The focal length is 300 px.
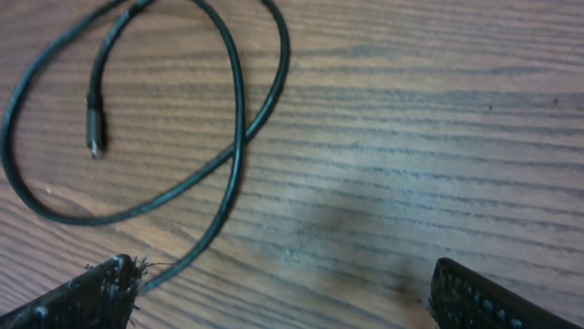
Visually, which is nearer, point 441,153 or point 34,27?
point 441,153

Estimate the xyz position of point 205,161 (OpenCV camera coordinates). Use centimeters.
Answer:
(-4.6, -0.1, 16.2)

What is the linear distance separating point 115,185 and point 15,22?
0.160m

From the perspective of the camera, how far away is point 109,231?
6.42 inches

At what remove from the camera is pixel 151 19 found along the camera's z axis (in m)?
0.192

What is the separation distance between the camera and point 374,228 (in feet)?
0.455

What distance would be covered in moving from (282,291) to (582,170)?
5.65 inches

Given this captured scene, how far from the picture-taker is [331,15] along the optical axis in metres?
0.168

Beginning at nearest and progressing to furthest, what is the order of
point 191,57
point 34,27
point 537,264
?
1. point 537,264
2. point 191,57
3. point 34,27

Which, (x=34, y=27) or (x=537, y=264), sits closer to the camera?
(x=537, y=264)

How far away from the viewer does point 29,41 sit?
208mm

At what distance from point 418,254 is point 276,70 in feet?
0.384

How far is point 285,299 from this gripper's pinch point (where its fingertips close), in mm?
53

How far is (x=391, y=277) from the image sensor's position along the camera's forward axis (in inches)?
5.22

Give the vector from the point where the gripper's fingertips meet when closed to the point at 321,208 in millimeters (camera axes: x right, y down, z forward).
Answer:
(16, -13, 50)

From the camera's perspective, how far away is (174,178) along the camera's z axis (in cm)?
16.3

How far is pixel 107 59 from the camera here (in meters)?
0.191

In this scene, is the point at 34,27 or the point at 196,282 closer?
the point at 196,282

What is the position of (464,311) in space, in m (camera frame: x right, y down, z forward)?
(0.046, 0.039, 0.078)

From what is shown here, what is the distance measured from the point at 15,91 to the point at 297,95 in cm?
18.9

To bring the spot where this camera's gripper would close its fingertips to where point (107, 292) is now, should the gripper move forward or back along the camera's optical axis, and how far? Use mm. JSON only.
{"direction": "back", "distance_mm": 19}

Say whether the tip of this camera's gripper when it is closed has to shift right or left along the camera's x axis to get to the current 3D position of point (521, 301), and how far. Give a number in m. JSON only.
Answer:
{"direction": "right", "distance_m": 0.052}

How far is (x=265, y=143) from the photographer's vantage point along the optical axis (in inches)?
6.22

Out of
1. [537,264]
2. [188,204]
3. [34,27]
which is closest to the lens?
[537,264]

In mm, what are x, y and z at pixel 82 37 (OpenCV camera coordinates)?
(-141, -85, 199)

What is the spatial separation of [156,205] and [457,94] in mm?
166

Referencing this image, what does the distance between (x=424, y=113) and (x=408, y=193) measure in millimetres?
41
